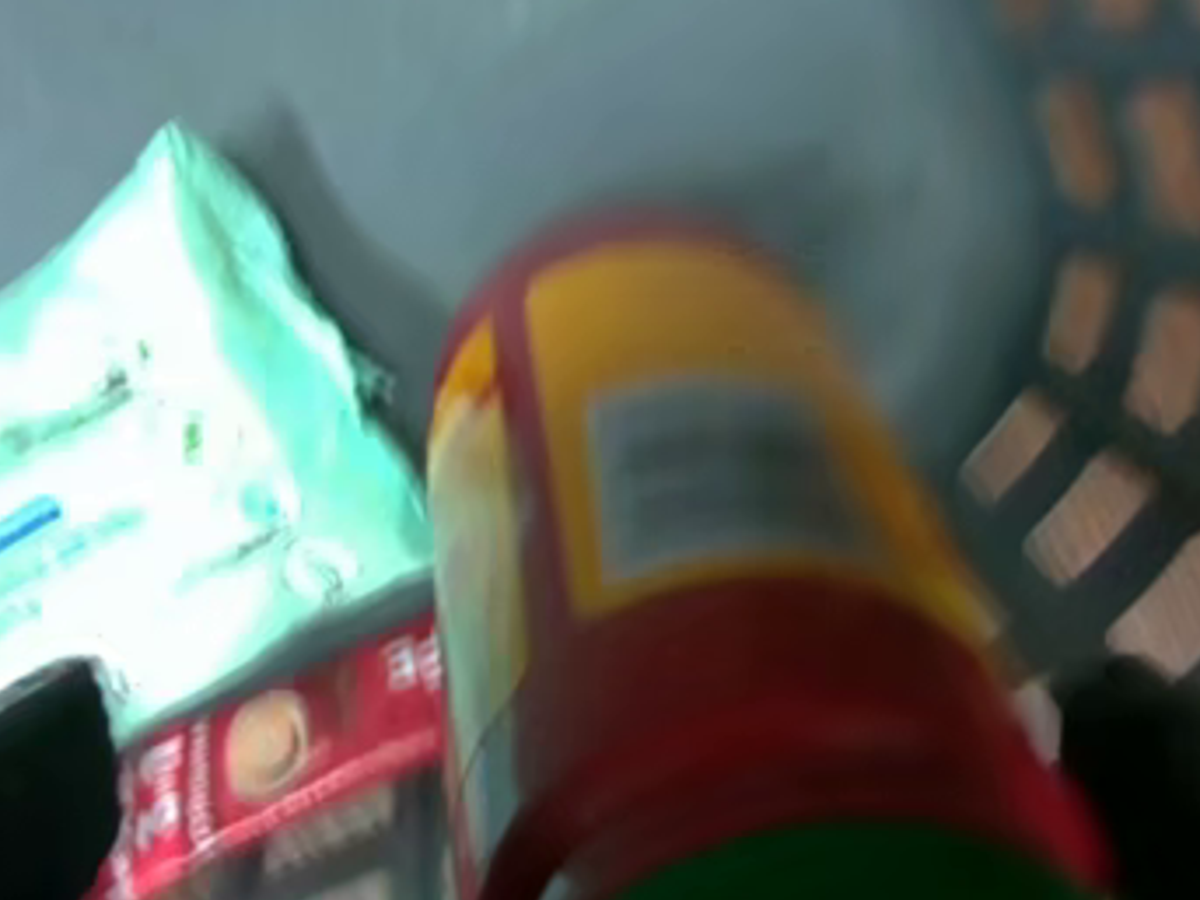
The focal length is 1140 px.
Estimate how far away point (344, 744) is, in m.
0.199
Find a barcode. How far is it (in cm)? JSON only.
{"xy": [708, 446], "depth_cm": 10.2}
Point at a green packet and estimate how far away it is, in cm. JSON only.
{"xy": [117, 492], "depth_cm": 17.9}
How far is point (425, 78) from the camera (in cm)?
18.8
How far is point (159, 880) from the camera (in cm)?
20.4
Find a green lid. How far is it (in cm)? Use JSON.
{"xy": [830, 884], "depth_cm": 6.2}
